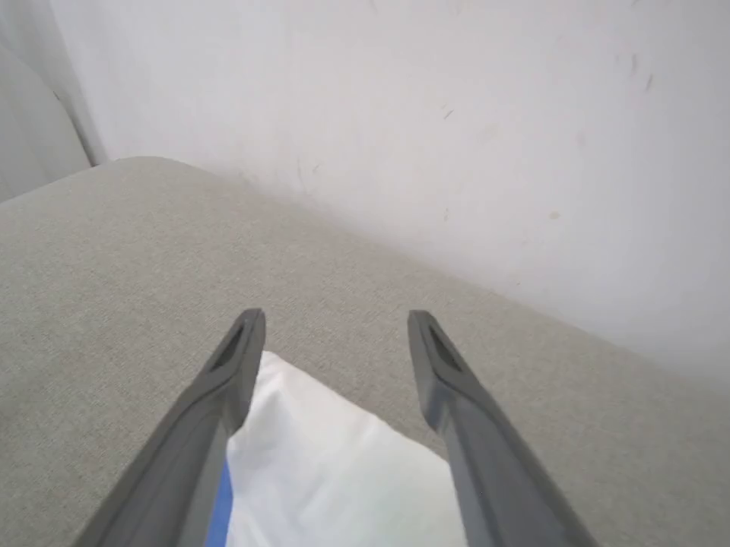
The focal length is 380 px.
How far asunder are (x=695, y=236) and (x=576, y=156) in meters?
0.140

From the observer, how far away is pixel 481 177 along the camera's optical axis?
46.5cm

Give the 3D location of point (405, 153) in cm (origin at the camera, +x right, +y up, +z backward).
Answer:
(5.3, 15.8, -49.8)

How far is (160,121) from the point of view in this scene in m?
0.727

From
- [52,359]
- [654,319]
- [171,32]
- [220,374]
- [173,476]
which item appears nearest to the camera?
[173,476]

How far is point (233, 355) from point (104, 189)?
51.5 cm

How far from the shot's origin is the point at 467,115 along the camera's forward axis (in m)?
0.431

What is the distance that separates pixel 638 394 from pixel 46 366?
0.475 meters

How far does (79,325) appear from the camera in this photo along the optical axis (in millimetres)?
295

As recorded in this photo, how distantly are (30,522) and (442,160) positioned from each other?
1.627ft

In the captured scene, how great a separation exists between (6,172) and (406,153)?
1014mm

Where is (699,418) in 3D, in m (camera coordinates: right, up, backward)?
(0.271, -0.118, -0.313)

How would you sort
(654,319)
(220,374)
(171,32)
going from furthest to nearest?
(171,32) → (654,319) → (220,374)

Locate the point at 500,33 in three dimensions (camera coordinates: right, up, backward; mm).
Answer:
(132, 235, -370)

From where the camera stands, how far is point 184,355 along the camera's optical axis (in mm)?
284

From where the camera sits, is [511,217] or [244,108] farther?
[244,108]

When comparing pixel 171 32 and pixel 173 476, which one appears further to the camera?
pixel 171 32

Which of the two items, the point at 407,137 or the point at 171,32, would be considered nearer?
the point at 407,137

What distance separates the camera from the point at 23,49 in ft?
2.721

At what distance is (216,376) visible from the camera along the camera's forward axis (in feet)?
0.261

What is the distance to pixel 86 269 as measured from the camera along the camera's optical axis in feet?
1.141

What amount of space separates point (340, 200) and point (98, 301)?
14.84 inches

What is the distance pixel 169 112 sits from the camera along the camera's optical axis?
2.286 ft
